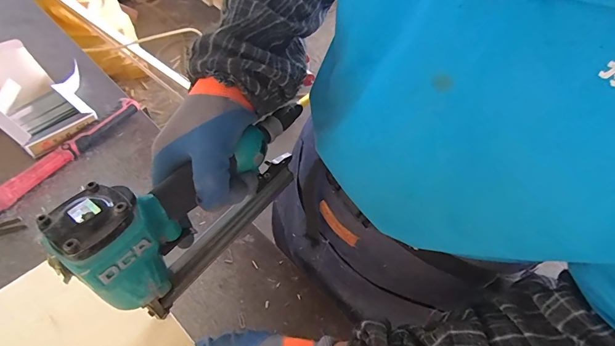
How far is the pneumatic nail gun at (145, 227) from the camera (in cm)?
33.3
